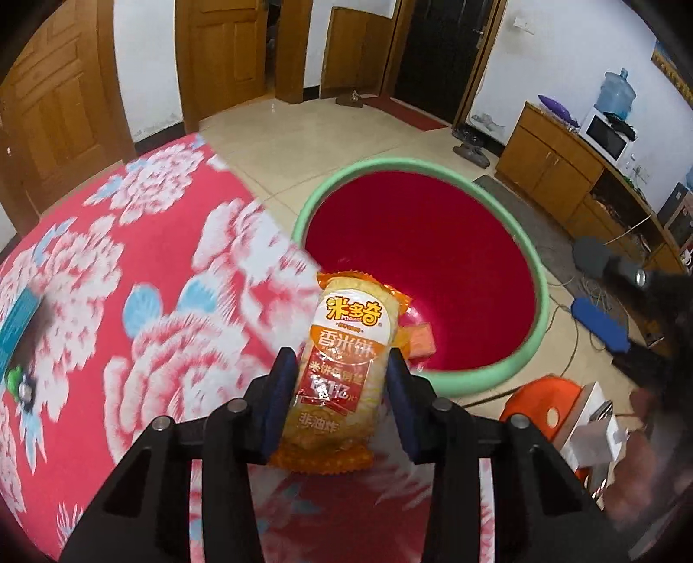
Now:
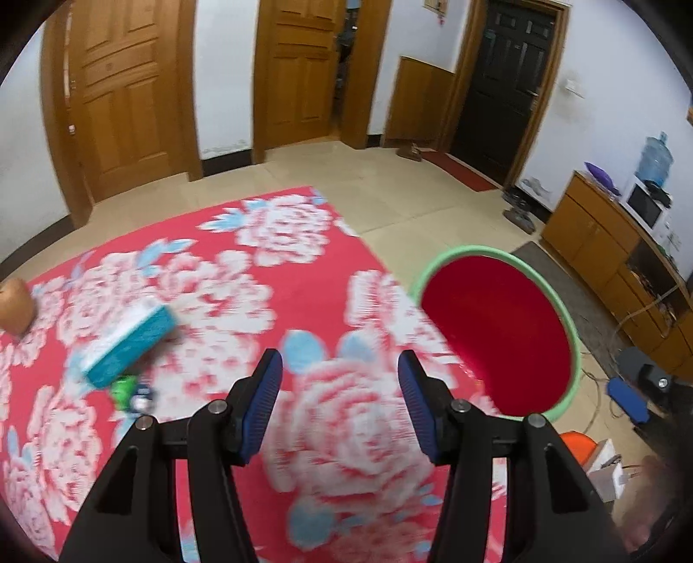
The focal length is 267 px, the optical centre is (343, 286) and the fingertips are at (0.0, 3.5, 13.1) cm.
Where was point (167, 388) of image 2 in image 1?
[42, 372]
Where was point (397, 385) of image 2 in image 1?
[246, 339]
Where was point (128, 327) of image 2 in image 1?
[6, 318]
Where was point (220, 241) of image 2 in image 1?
[96, 211]
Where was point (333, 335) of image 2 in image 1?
[177, 284]
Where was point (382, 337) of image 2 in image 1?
[230, 277]
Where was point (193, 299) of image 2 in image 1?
[64, 275]
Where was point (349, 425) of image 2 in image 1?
[182, 398]
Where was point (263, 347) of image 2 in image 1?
[107, 310]
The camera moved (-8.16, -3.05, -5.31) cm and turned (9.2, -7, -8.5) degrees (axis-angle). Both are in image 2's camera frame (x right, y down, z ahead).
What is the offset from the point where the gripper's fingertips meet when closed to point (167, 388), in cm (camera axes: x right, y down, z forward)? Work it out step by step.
Match in image 1: (42, 372)
Lens distortion: too large to triangulate
Estimated depth ≈ 15.6 cm
Right of the camera ≈ -13.1 cm
Down from the camera ≈ 7.6 cm
Offset = (right, down, depth) - fingertips = (-13.1, 7.6, 15.6) - (0.0, 3.5, 13.1) = (-13.1, 4.1, 2.5) cm
Is that point where the fingertips would close? no
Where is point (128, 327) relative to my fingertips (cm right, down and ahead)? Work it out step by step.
Match in image 1: (6, 318)
Lens distortion: too large to triangulate
Estimated depth ≈ 14.5 cm
Right of the camera ≈ -15.5 cm
Down from the camera ≈ 2.9 cm
Offset = (right, down, depth) - fingertips = (-15.5, 2.9, 14.5) - (0.0, 3.5, 13.1) = (-15.5, -0.6, 1.4) cm
Is that point where the fingertips would close? no
